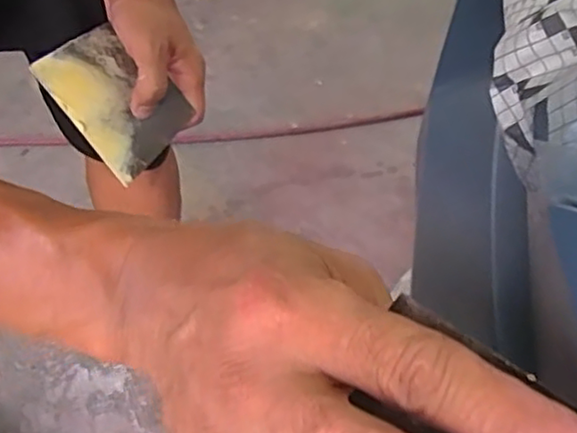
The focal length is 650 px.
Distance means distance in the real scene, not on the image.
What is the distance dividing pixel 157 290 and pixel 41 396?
79.9 centimetres

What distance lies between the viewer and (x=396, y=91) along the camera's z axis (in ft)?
4.572

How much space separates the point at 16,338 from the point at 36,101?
2.260 ft

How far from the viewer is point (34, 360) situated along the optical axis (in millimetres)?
962

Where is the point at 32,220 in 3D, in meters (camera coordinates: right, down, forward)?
(-0.099, 0.001, 0.243)

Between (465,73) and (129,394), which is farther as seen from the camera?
(129,394)

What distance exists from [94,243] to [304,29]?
1.421 metres

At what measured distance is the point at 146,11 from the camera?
49.6cm

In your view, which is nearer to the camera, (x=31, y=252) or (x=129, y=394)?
(x=31, y=252)

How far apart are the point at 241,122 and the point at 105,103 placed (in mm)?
847

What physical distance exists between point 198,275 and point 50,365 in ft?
2.761

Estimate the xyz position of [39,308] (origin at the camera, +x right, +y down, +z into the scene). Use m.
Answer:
(-0.095, 0.035, 0.242)

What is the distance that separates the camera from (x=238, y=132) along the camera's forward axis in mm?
1338

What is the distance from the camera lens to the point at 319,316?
0.178 meters

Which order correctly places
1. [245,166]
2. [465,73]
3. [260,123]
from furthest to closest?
1. [260,123]
2. [245,166]
3. [465,73]

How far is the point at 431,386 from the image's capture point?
16.6 centimetres

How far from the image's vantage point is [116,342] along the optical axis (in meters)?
0.236

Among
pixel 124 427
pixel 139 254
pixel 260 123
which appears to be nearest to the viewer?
pixel 139 254

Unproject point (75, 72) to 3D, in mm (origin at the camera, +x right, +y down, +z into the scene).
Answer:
(-175, -118, 517)

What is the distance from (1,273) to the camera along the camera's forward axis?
0.240 m

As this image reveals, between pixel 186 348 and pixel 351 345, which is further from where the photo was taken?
pixel 186 348

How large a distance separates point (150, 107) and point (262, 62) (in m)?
1.008

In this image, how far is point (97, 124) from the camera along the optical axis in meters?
0.520
